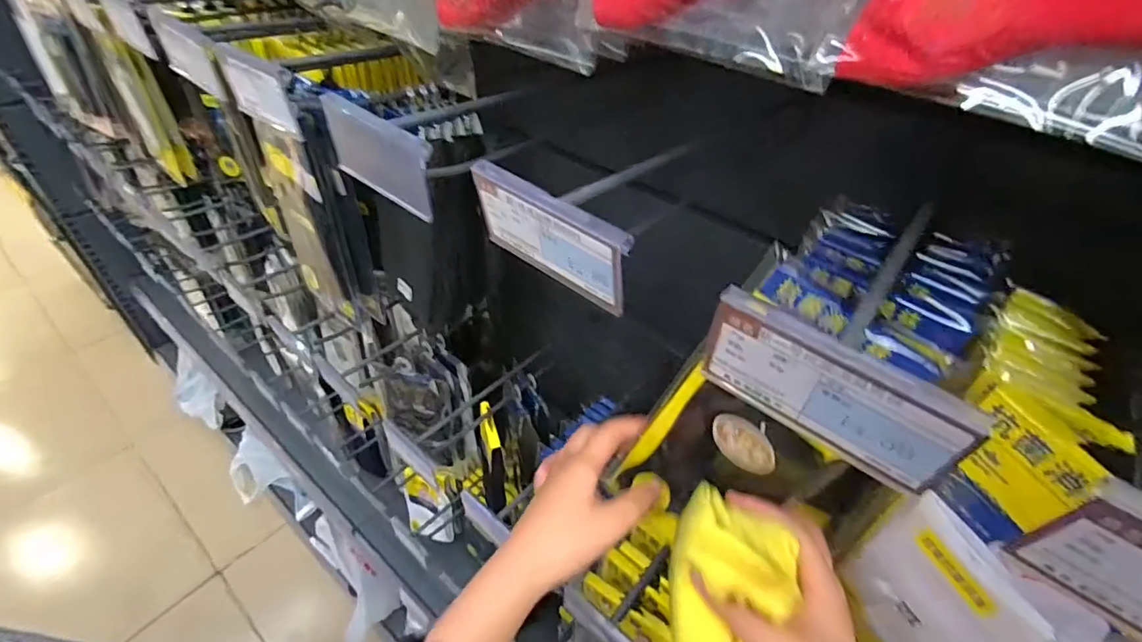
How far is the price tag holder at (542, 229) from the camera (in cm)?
22.3
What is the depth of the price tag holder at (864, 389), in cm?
16.8
